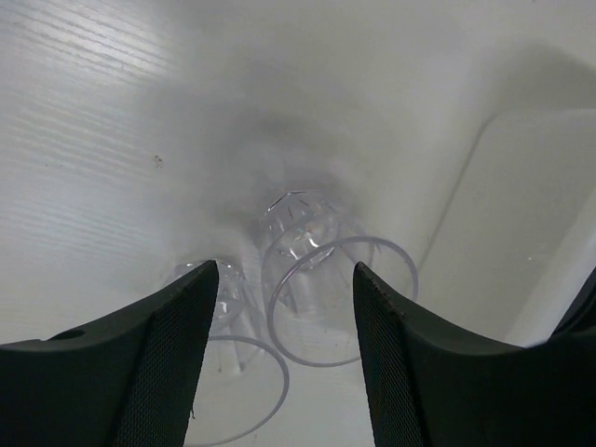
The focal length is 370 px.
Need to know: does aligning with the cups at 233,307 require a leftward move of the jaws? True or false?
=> True
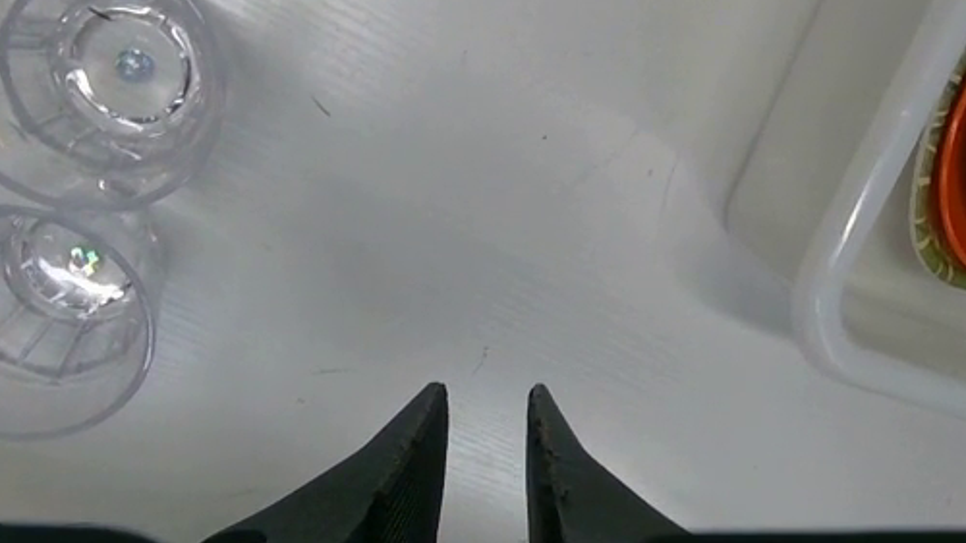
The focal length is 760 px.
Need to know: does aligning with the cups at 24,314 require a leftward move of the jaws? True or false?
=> True
